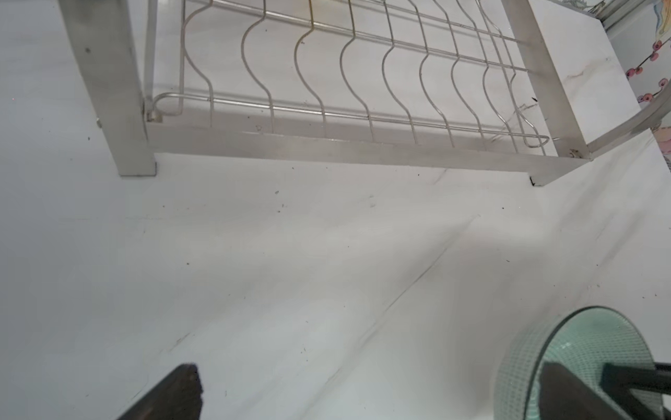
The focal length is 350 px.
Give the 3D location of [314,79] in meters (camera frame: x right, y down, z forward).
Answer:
(-0.017, -0.108, 0.306)

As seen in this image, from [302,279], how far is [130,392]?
108 mm

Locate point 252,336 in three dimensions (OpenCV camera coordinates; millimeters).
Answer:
(-50, 73, 232)

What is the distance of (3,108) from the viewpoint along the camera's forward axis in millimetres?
229

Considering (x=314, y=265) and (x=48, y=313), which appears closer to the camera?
(x=48, y=313)

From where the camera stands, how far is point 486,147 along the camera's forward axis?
35.6 centimetres

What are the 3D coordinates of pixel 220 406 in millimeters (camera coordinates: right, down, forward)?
(-64, 104, 215)

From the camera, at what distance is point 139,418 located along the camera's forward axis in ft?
0.265

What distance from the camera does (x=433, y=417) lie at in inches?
9.90

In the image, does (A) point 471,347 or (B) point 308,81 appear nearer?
(A) point 471,347

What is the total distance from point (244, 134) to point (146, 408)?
0.466 feet

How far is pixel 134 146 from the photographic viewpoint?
20.8cm

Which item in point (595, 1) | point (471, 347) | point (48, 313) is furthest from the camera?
point (595, 1)

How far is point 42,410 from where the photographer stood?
19.4 cm

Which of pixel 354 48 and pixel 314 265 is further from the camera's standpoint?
pixel 354 48

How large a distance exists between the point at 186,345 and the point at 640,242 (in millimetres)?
499

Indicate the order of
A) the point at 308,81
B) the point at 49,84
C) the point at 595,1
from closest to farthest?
1. the point at 49,84
2. the point at 308,81
3. the point at 595,1

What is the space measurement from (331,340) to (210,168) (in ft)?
0.459

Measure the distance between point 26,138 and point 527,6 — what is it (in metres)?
0.450

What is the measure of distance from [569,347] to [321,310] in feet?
0.522

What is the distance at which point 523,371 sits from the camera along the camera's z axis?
170mm

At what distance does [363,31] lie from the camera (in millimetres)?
338

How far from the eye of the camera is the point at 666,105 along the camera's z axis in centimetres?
25.1
